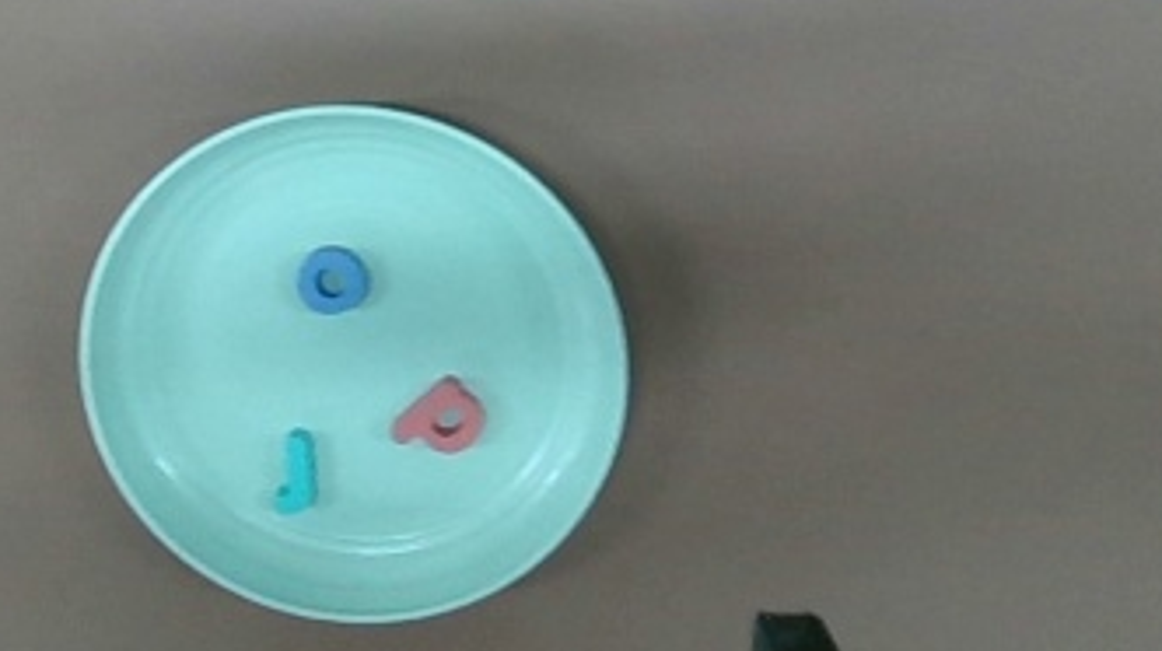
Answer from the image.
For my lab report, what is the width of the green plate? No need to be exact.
The span of the green plate from edge to edge is 195mm.
